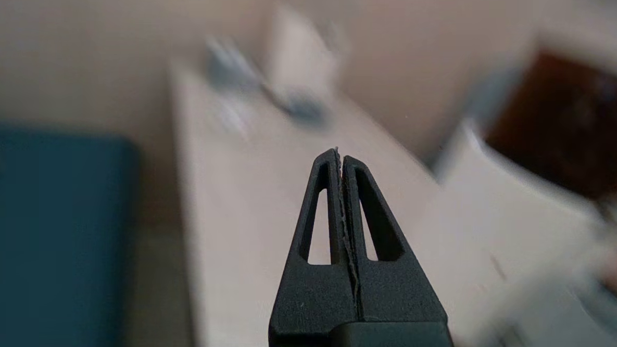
(1) Which of the spot at pixel [103, 300] and the spot at pixel [491, 245] is at the front, depth-wise?
Solution: The spot at pixel [491, 245].
(2) which one is more distant the spot at pixel [103, 270] or the spot at pixel [104, 47]
Solution: The spot at pixel [104, 47].
(3) what's the real distance the spot at pixel [104, 47] to the spot at pixel [103, 300]
Solution: 0.937 meters.
(4) Which of these is closer to the viewer: the spot at pixel [37, 270] or the spot at pixel [568, 113]?
Solution: The spot at pixel [568, 113].
(5) Say the depth of the spot at pixel [263, 104].
Solution: 1.051 meters.
(6) Length of the straight line joining the spot at pixel [263, 104] and the spot at pixel [103, 270]?
Solution: 0.615 meters.
(7) how far apart the spot at pixel [568, 113] and the spot at pixel [37, 270]
Solution: 0.944 meters.
